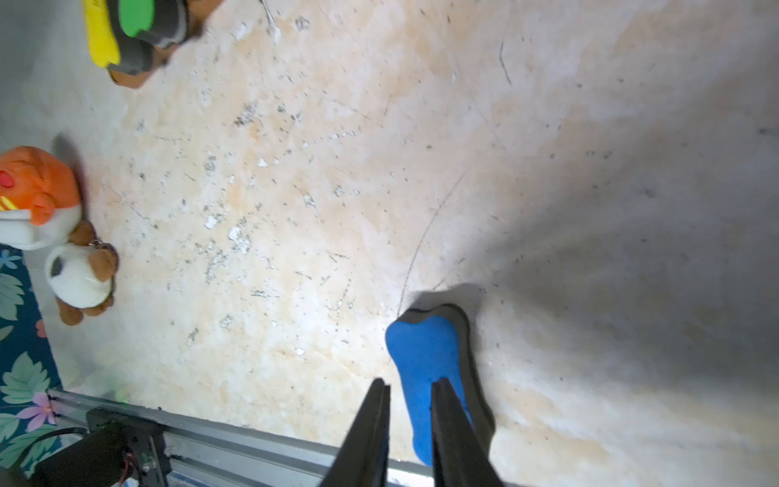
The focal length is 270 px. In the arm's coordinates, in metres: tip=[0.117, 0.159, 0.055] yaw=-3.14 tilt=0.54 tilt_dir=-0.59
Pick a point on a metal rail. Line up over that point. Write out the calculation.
Metal rail: at (253, 443)
Where the gripper would land: (433, 347)
Error right in the image ~ -0.165 m
Error up in the image ~ -0.138 m
Image right, in the arm's axes = (cos(yaw), sin(yaw)) = (cos(-3.14), sin(-3.14)) = (-1.000, -0.002)
Image up, in the arm's axes = (-sin(yaw), cos(yaw)) = (0.002, -1.000)
Move = error right * image right + error up * image up = -0.165 * (-1.000, -0.002) + (-0.138) * (0.002, -1.000) = (0.165, 0.138) m
New position = tip + move = (0.117, 0.159) + (0.165, 0.138) = (0.282, 0.297) m
Distance to move = sqrt(0.165**2 + 0.138**2) = 0.215 m
Lined up already (within 0.02 m)? 0.215 >= 0.02, so no
